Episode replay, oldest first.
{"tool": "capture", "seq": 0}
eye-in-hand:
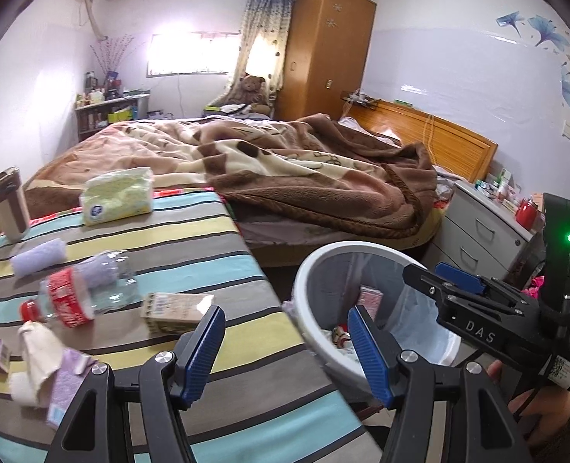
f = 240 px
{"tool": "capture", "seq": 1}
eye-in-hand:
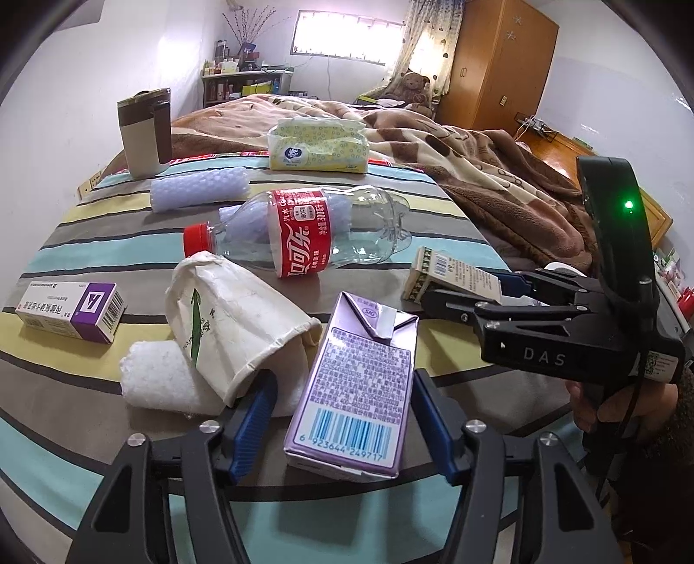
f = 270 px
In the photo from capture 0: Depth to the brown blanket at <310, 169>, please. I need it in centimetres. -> 75.3cm
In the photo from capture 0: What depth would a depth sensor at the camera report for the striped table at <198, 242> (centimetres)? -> 31.5cm
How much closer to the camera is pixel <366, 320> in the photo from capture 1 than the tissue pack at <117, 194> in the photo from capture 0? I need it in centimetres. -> 22.0cm
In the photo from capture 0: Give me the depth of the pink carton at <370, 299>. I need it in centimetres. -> 34.4cm
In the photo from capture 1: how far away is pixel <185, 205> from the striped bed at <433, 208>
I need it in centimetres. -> 28.5cm
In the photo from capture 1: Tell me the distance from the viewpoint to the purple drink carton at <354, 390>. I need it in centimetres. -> 8.5cm
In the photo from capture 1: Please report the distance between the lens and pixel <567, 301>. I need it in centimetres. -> 13.5cm
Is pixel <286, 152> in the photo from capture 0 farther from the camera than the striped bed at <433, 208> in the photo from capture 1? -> yes
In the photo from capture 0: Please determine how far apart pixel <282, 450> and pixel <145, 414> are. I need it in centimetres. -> 14.4cm
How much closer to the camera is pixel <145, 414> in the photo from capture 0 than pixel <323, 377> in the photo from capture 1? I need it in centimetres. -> 4.4cm
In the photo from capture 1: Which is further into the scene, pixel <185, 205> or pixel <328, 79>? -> pixel <328, 79>
